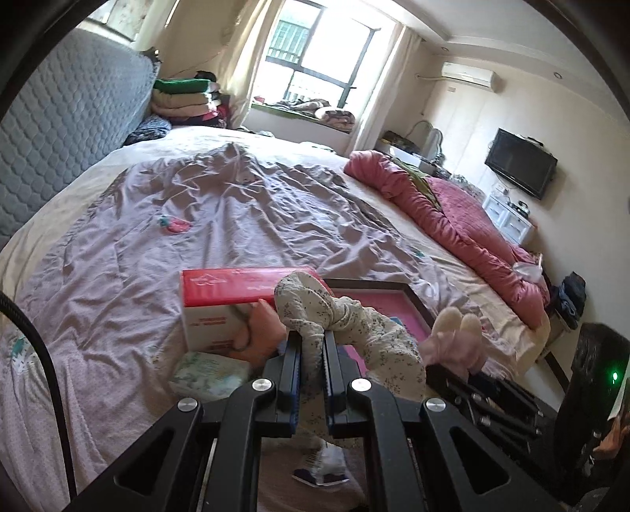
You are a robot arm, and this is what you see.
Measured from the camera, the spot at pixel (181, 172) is 0.55 meters away.
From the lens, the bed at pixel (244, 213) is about 0.52 meters away.
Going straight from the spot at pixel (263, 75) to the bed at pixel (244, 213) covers 3.33 meters.
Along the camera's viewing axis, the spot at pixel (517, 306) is 0.65 meters out.
